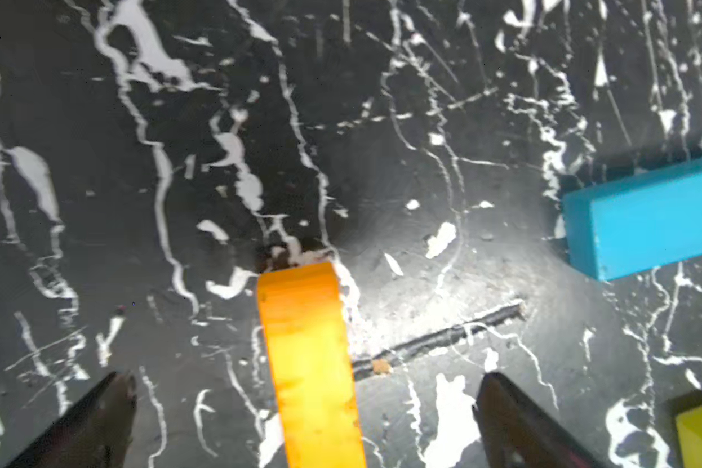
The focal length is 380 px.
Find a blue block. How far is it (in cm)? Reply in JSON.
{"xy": [697, 208], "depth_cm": 13.2}
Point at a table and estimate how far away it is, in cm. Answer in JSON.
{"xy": [15, 84], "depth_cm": 12.7}
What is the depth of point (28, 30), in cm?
12.5
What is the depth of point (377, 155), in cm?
13.8
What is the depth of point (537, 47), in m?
0.14
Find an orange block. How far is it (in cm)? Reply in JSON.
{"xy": [312, 390], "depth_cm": 13.2}
